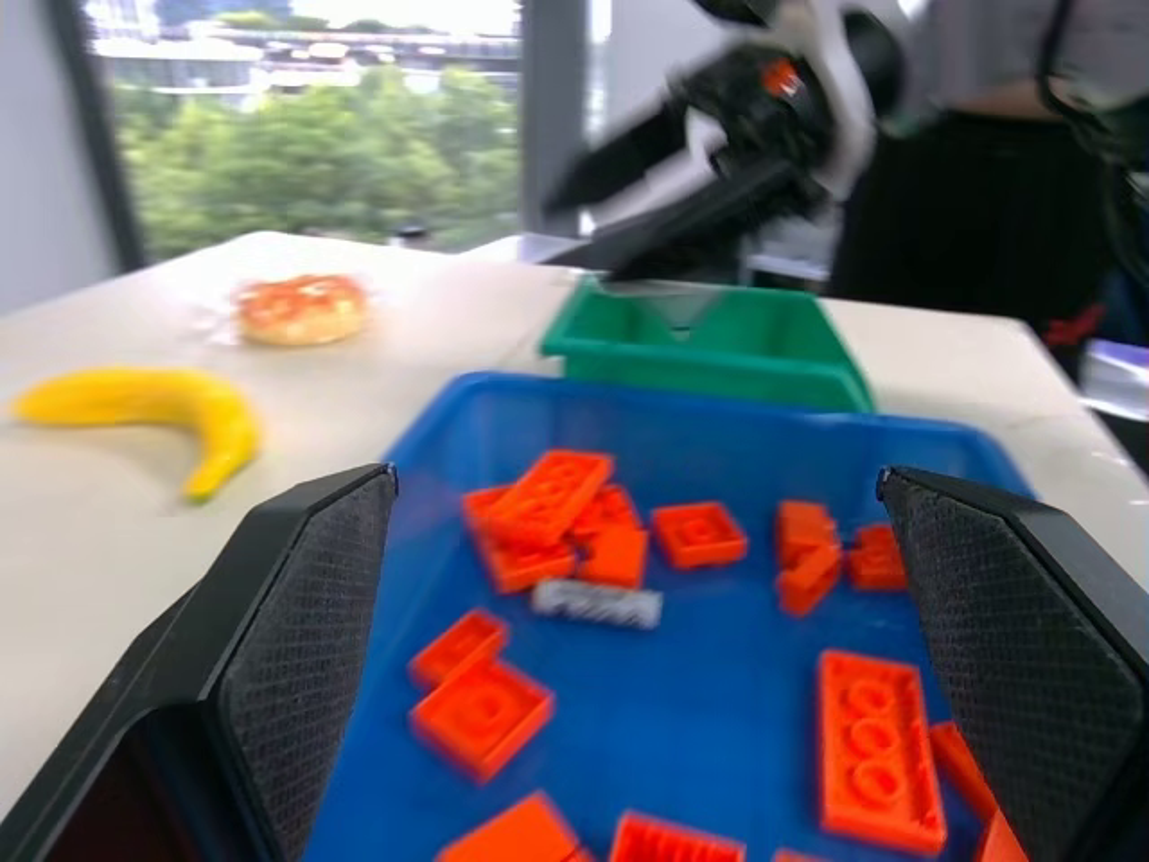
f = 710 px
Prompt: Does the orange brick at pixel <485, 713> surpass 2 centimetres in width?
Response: yep

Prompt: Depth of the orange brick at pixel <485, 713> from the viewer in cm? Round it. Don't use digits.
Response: twenty-two centimetres

